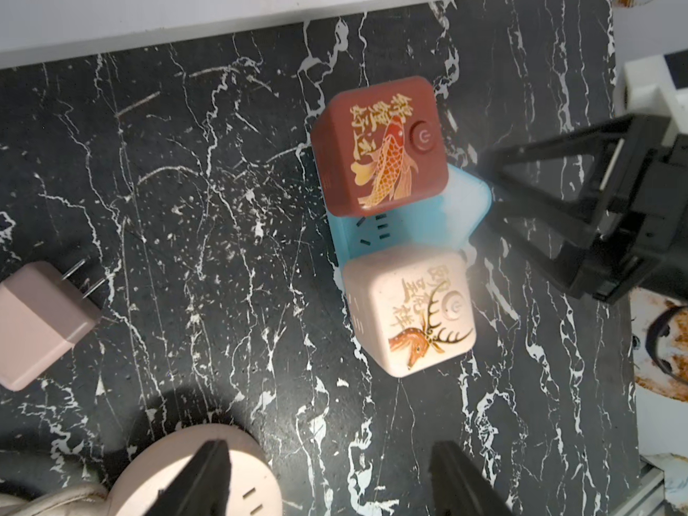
Compute the distance along the gripper's forward axis from the finger tips to the loose pink adapter. Report lengths in inches. Digits only.
Answer:
2.8
fingers to the blue socket block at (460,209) how far
Report lengths in inches. Digits only.
Answer:
7.3
How far left/right, up/down and in/out from the fingertips is the gold fish (inches)?
Answer:
0.9 to the right, then 2.4 up, then 4.2 forward
Is the loose pink adapter leftwards compared to the claw? Write 1 for yes and 0 for no.
Answer:
1
Does the TCP fall short of the deer after 6.3 inches along its heading? Write 1 for yes and 0 for no.
Answer:
0
how far sideways is the deer from the tool tip
Report lengths in inches.
Answer:
1.5 to the right
